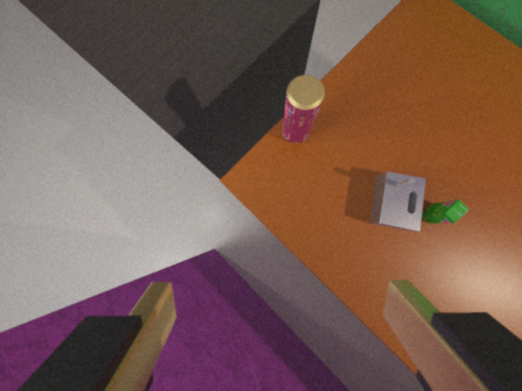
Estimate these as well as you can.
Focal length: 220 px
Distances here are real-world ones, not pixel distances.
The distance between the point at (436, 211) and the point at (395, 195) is 0.074 meters.
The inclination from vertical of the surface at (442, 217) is 0°.
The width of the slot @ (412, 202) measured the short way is 0.013 meters.
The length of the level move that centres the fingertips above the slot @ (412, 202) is 0.245 meters.
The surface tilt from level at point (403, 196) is 0°.
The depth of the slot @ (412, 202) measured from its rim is 0.017 meters.
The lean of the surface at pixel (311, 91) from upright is 90°.
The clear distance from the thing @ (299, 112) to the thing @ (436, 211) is 0.253 meters.
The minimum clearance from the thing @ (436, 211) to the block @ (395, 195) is 0.022 meters.
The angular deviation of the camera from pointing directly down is 8°.
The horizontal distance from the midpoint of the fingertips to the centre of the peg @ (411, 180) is 0.237 meters.
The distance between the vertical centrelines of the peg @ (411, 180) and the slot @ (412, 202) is 0.037 meters.
